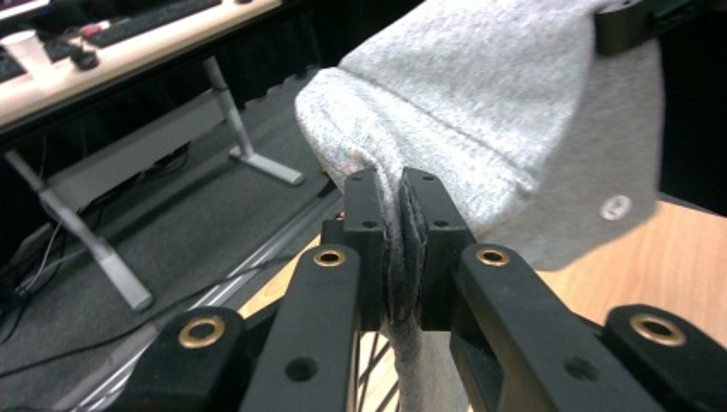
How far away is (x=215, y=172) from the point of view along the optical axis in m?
1.865

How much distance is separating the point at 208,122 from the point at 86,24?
526 millimetres

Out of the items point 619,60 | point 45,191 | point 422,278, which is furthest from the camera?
point 45,191

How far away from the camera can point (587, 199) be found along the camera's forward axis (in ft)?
0.615

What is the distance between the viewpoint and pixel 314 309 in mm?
61

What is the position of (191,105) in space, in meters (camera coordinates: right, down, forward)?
(-0.733, -0.428, 1.574)

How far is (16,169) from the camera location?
115.6cm

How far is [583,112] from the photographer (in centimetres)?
17.0

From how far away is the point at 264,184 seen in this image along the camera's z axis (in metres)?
1.730

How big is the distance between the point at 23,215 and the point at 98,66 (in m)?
1.066

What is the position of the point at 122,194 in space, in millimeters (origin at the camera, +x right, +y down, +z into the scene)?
(-1191, -57, 1826)

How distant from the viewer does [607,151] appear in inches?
7.13

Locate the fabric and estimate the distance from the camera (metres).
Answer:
(499, 112), 0.169 metres

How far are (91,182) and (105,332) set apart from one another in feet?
1.769

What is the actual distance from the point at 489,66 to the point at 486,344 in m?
0.137

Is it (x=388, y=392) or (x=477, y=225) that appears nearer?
(x=477, y=225)

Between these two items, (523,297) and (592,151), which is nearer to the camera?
(523,297)

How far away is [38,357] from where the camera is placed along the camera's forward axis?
1223 millimetres
